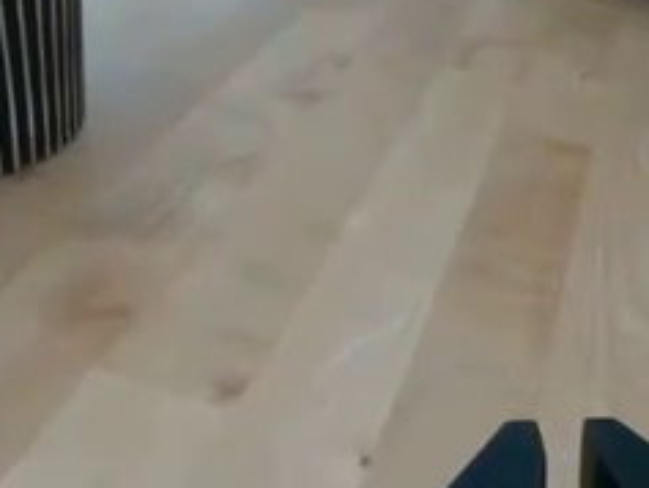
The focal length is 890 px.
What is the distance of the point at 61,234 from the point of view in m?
0.356

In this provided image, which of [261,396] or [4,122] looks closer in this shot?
[261,396]

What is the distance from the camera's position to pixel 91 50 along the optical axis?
481 millimetres

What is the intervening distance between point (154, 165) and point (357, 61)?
159mm

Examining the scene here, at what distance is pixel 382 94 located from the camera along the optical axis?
0.481m

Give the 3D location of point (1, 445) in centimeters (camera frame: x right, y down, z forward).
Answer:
(-9.2, 5.9, 27.2)

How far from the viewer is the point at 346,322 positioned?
32.9cm

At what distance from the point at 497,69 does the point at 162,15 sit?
0.192 m

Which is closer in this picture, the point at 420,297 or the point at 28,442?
the point at 28,442

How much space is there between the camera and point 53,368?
0.298 meters

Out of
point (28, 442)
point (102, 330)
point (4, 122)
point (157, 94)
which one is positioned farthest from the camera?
point (157, 94)

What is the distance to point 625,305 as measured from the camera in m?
0.353

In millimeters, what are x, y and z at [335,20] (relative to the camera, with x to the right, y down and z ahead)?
(9, -134, 556)

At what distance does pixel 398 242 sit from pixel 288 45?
0.188 m

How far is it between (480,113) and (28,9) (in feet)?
0.742

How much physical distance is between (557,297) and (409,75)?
196 millimetres

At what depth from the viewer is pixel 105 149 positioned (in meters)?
0.409

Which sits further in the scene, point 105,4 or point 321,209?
point 105,4

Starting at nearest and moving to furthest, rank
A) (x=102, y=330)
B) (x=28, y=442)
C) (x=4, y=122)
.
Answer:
(x=28, y=442)
(x=102, y=330)
(x=4, y=122)

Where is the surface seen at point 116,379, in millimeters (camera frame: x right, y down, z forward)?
(-65, 44, 297)

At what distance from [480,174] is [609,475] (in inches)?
13.82

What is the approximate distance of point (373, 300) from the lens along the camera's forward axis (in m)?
0.342

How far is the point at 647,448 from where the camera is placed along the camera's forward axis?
0.089 m
